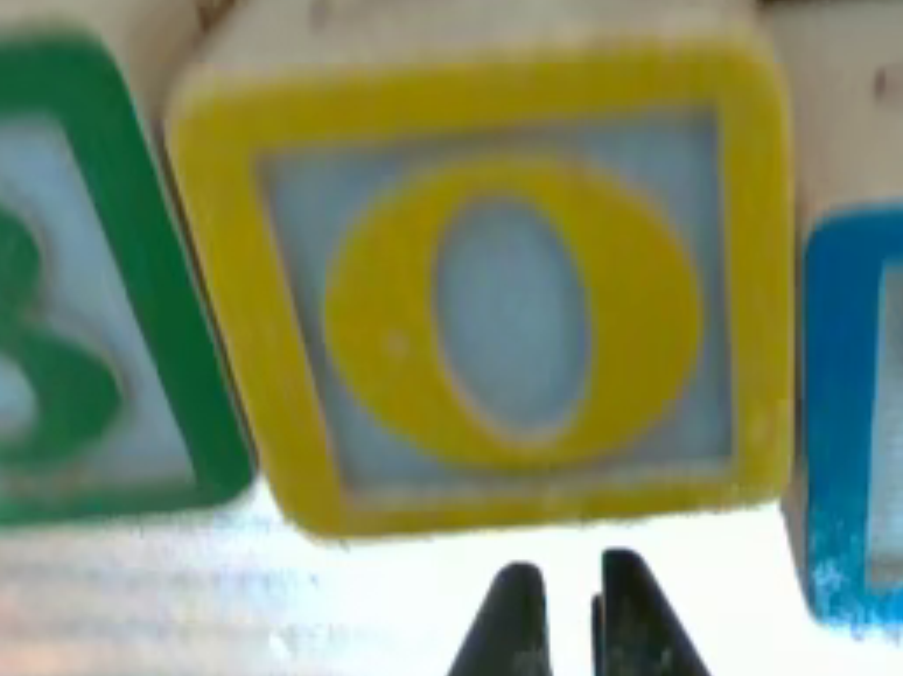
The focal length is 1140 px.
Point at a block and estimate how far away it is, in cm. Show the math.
Pixel: (484, 110)
Opposite edges: (196, 237), (788, 181)
Size in pixels = √((788 - 196)² + (237 - 181)²) = 595 px
Physical size ≈ 2.9 cm
Distance from the camera = focal length × physical size / size in pixels = 1140 × 2.9 / 595 = 5.6 cm
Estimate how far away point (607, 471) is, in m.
0.064
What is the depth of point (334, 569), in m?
0.110
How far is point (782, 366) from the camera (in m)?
0.060
